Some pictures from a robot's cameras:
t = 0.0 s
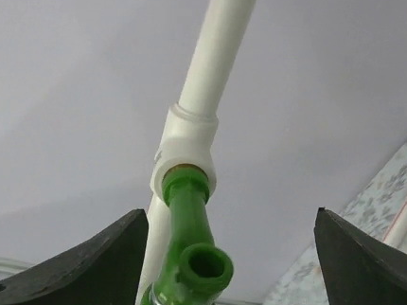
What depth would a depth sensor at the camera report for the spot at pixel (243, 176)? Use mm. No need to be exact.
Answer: 689 mm
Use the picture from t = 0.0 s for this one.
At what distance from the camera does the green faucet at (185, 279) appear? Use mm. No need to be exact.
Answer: 137 mm
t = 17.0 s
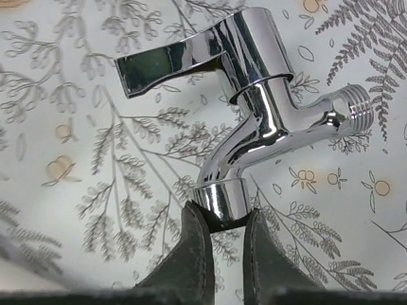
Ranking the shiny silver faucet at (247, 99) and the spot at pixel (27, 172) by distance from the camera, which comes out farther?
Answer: The spot at pixel (27, 172)
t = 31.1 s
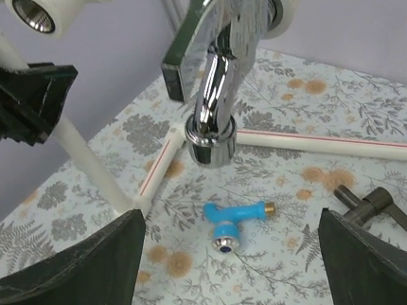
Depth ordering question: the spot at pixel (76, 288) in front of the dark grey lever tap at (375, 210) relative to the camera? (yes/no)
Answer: Yes
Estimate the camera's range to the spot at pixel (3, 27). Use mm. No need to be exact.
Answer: 655 mm
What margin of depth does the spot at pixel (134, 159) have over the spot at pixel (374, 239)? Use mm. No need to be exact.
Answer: 589 mm
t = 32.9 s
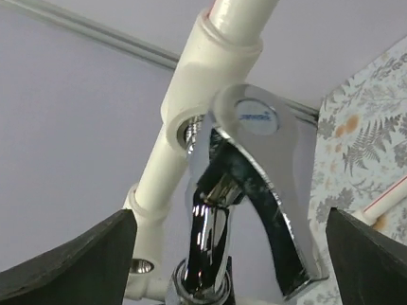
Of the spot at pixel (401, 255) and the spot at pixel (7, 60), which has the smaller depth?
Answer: The spot at pixel (401, 255)
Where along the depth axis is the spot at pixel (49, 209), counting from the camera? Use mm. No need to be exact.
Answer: 701 mm
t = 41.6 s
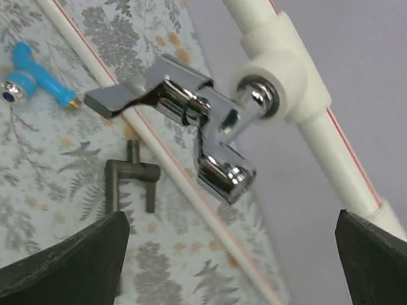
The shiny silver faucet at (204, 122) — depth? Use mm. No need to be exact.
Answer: 184 mm
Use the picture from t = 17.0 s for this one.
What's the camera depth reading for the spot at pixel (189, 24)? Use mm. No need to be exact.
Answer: 201 mm
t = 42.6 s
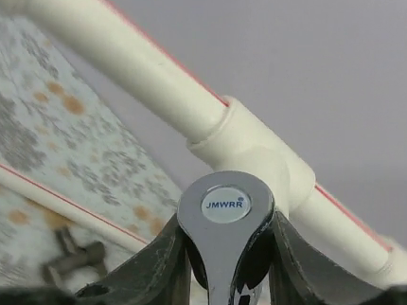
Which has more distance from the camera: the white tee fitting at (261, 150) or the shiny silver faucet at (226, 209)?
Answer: The white tee fitting
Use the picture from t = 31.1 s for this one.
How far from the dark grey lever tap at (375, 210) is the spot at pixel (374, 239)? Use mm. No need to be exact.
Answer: 404 mm
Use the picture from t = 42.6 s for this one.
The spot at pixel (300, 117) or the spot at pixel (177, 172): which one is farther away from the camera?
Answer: The spot at pixel (177, 172)
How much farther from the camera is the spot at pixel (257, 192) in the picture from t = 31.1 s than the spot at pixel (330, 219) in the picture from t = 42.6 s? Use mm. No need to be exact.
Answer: 370 mm
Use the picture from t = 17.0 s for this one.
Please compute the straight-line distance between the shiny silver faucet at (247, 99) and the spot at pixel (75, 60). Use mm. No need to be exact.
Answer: 106 mm
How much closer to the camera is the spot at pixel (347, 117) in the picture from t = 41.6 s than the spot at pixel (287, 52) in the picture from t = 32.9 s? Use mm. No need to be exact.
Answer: 144 mm
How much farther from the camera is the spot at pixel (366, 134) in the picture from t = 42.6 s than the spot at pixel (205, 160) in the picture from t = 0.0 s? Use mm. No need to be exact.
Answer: 352 mm
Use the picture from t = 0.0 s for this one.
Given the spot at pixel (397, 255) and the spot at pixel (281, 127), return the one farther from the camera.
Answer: The spot at pixel (281, 127)
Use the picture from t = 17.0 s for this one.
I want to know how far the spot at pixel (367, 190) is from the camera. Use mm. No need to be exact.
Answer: 191 mm
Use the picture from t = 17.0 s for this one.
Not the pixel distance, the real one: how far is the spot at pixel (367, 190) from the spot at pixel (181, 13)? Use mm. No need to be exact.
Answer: 137 mm
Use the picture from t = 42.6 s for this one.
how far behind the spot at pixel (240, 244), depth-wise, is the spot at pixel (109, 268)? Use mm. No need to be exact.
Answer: 420 mm
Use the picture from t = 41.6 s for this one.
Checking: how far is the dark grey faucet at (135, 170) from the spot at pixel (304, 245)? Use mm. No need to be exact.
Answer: 384 mm
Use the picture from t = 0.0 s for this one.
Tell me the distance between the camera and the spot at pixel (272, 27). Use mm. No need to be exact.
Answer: 499 mm
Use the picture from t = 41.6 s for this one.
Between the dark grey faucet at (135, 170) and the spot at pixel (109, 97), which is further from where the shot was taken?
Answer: The dark grey faucet at (135, 170)
